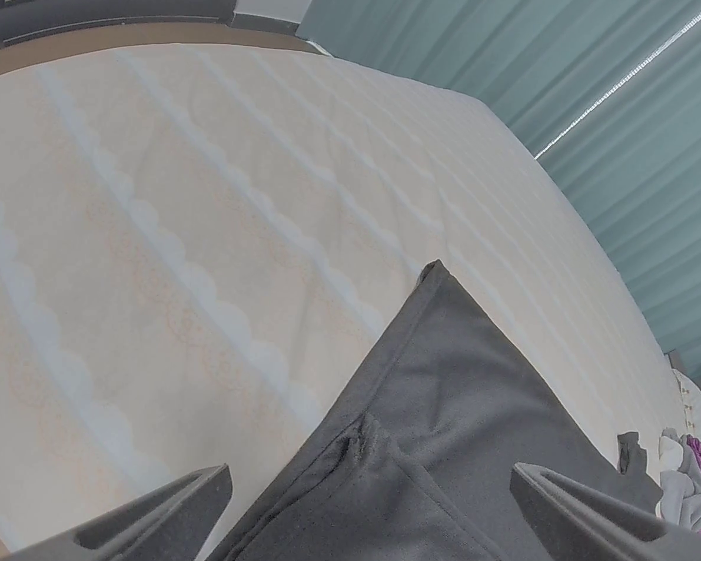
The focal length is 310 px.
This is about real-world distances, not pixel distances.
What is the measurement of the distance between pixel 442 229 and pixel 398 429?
0.226 meters

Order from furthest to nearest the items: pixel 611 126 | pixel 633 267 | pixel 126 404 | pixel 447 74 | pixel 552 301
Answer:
pixel 447 74, pixel 633 267, pixel 611 126, pixel 552 301, pixel 126 404

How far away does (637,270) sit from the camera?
1.178m

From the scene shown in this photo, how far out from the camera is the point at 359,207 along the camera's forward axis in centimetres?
27.0

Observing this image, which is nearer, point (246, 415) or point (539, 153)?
point (246, 415)

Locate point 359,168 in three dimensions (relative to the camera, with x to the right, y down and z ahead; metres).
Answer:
(0.009, -0.116, 0.308)

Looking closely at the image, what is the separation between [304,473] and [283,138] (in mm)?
271

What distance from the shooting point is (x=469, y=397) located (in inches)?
8.09

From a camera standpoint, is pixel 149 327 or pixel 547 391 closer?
pixel 149 327

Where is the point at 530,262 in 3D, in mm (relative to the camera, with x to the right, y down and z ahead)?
(267, -34, 415)

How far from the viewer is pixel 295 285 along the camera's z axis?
190mm

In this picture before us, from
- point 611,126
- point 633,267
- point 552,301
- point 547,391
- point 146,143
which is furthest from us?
point 633,267

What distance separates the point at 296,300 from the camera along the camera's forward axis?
0.184m

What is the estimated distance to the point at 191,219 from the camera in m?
0.178

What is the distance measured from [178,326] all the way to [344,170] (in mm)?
213

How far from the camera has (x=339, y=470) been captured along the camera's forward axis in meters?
0.135

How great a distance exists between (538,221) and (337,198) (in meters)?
0.502

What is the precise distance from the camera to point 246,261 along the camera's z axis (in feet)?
0.597

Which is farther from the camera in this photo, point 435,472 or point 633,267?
point 633,267

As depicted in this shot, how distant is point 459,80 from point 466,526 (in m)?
1.842

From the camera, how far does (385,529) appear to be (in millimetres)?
124

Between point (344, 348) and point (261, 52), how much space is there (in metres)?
0.404

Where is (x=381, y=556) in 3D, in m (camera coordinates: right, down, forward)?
(0.013, 0.137, 0.114)
